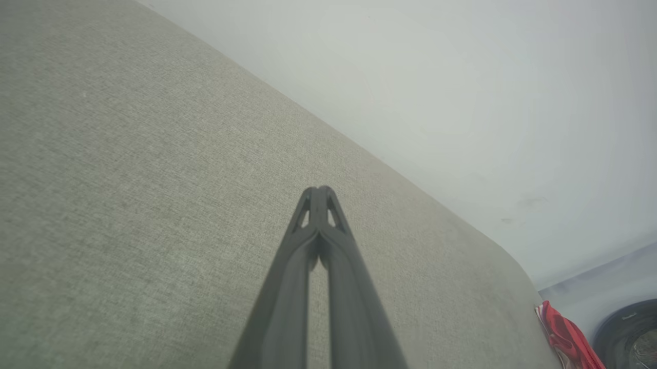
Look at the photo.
Q1. So which is further, pixel x=451, y=55 or pixel x=198, y=245?
A1. pixel x=451, y=55

Q2. Find the depth of pixel x=518, y=259. Answer in inches. Round it.
A2. 35

Q3. Quick one: pixel x=186, y=38 or pixel x=497, y=194, which is farther out from the camera?
A3. pixel x=497, y=194

Q4. how far away is pixel x=186, y=38 from pixel x=451, y=55
Answer in inches. Round it.
A4. 20

Q5. Pixel x=336, y=159 and pixel x=364, y=160: which one is nearer to the camera?
A5. pixel x=336, y=159

